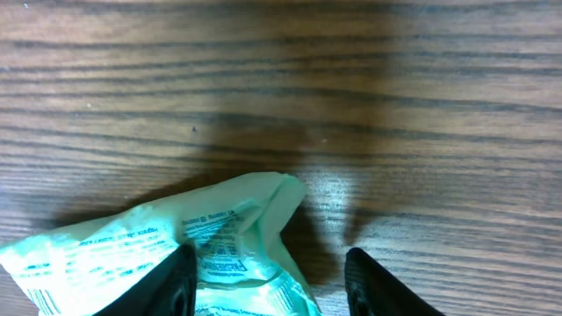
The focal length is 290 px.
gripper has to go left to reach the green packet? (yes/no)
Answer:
Yes
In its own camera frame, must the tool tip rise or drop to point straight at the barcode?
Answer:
Down
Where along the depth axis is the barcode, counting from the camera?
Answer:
107 mm
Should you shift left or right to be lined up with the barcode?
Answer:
Left
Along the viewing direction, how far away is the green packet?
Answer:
101 mm
